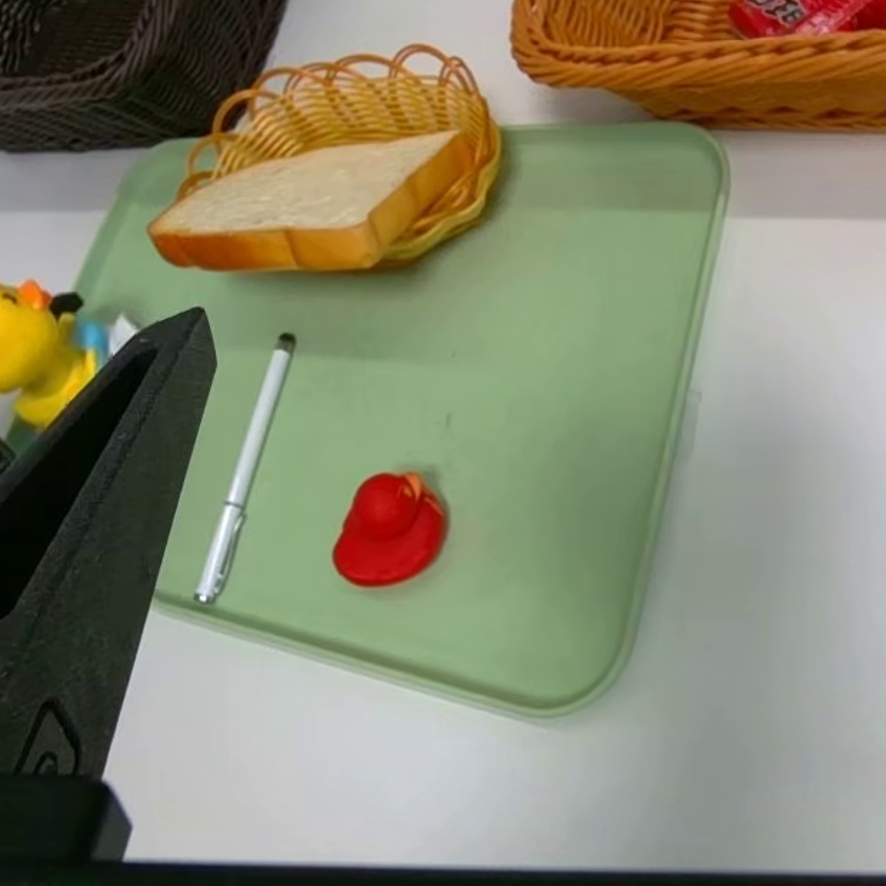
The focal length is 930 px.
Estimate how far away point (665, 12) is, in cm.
45.3
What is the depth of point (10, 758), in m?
0.068
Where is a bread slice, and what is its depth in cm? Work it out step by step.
Position in the image: (310, 212)
Edges: (150, 233), (442, 194)
Size in pixels = √((442 − 150)² + (233 − 194)²) = 295 px
True size ≈ 13.4 cm
Depth = focal length × true size / size in pixels = 930 × 13.4 / 295 = 42.2 cm
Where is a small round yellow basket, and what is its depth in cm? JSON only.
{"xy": [367, 97], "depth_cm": 47.2}
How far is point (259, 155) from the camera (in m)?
0.504
